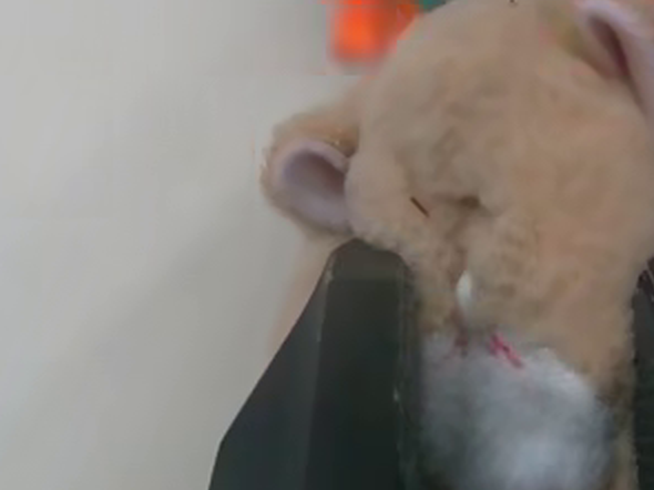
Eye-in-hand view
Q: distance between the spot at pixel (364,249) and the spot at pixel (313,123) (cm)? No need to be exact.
Approx. 2 cm
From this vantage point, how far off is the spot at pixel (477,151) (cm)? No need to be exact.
Approx. 8 cm
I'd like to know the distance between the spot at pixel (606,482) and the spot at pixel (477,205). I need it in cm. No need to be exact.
Approx. 3 cm
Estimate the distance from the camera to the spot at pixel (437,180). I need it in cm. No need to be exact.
Approx. 8 cm
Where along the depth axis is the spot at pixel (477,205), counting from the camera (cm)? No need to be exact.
Approx. 8 cm
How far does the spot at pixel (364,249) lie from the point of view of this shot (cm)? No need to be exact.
Approx. 8 cm
